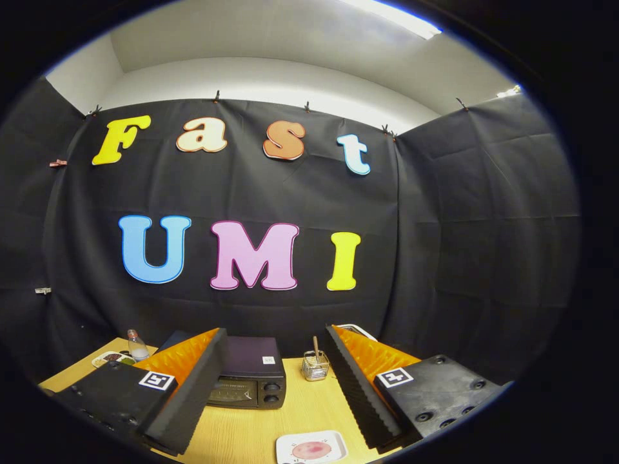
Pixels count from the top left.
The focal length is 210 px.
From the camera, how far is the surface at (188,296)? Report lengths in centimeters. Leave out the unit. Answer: 71.0
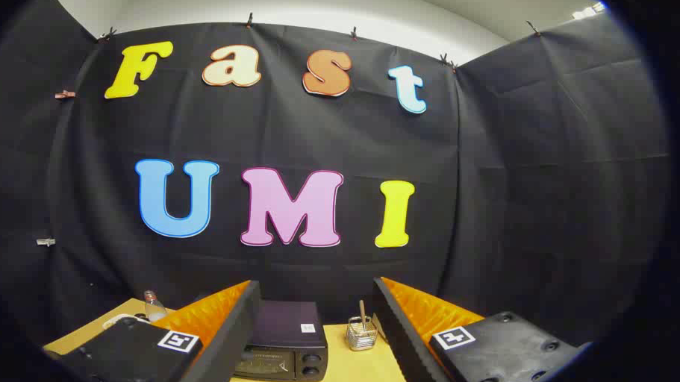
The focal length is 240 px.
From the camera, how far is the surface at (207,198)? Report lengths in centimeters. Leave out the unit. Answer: 76.9
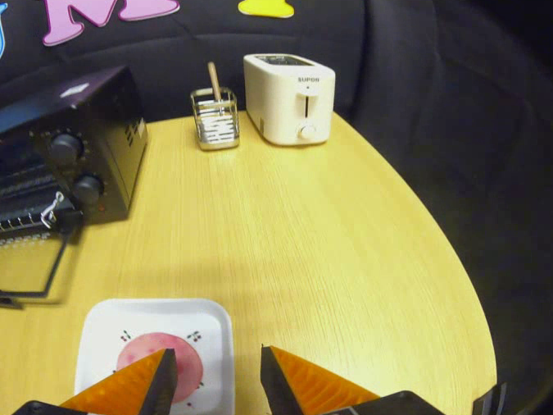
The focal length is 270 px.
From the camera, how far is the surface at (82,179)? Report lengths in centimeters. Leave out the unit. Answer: 24.4
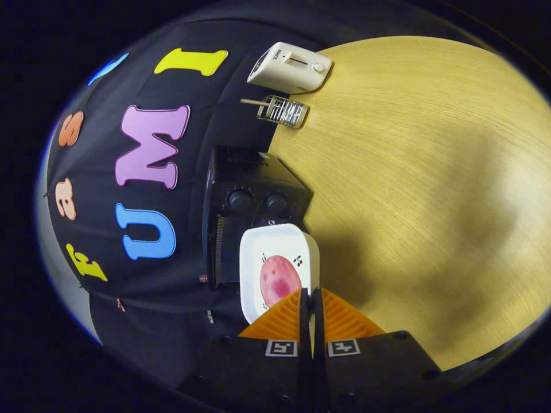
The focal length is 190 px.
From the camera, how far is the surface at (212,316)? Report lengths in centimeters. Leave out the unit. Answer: 87.3
